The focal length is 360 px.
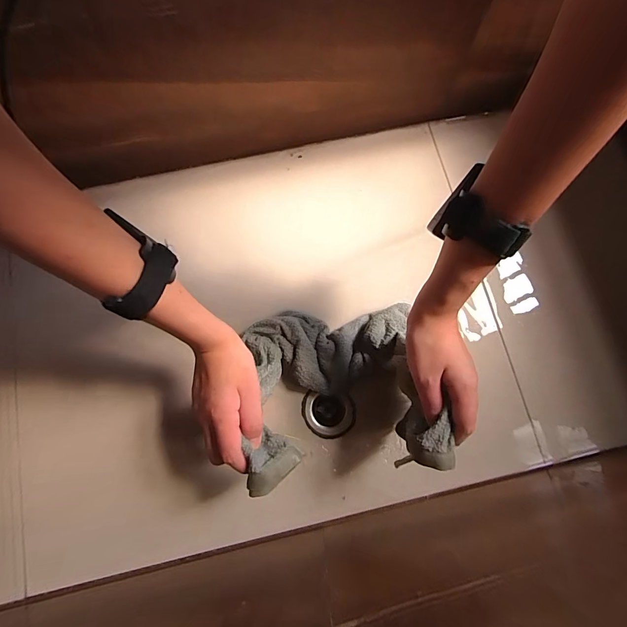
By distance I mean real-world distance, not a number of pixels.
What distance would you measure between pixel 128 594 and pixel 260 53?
23.04 inches

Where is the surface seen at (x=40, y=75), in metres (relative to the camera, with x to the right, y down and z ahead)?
(-0.245, -0.213, 0.320)

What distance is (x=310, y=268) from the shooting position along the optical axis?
1.543ft

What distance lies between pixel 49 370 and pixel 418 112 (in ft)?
1.93

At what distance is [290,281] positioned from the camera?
18.39 inches

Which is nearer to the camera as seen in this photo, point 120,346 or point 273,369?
point 273,369

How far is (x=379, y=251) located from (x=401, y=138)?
178mm

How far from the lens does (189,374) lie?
17.42 inches

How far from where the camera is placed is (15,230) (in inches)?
7.91

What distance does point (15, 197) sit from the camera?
0.650 ft

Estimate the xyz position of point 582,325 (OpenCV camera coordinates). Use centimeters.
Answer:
(34.5, 1.5, 45.8)

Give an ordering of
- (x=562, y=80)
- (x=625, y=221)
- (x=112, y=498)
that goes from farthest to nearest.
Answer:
(x=625, y=221) → (x=112, y=498) → (x=562, y=80)

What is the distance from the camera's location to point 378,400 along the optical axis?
0.43m

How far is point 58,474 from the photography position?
41.9 centimetres

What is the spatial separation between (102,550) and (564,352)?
0.59 metres

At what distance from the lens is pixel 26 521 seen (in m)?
0.41

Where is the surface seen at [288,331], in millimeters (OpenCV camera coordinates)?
(-29, 22, 423)

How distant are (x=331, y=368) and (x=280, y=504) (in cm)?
16.0

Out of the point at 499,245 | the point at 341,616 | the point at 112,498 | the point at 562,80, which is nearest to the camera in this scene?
the point at 562,80

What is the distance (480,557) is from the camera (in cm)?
27.1

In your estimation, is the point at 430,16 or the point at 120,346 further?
the point at 120,346

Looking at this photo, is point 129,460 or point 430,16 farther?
point 129,460

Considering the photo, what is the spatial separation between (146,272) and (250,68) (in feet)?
0.83
